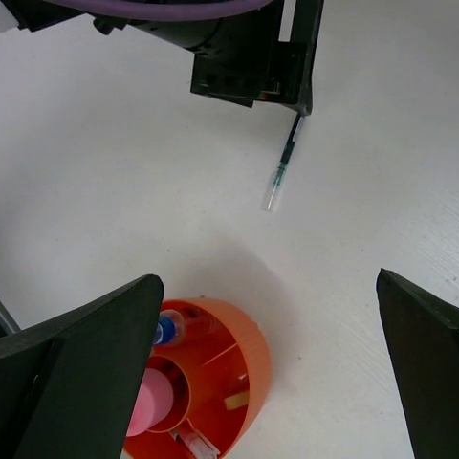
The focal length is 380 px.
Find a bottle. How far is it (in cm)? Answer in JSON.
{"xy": [179, 327], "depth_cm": 31.3}
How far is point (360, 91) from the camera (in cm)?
42.0
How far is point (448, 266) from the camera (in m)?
0.377
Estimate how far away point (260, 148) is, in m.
0.439
